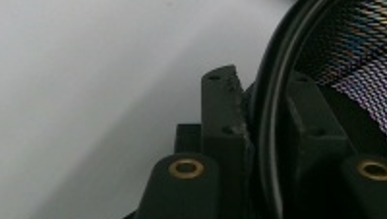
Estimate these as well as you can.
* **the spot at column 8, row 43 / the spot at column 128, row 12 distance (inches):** 2.1
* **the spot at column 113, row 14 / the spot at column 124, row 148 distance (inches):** 2.5
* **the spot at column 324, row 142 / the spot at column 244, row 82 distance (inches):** 4.6
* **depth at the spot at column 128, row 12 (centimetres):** 19.7
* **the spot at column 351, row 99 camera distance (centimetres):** 19.3
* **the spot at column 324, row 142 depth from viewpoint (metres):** 0.078
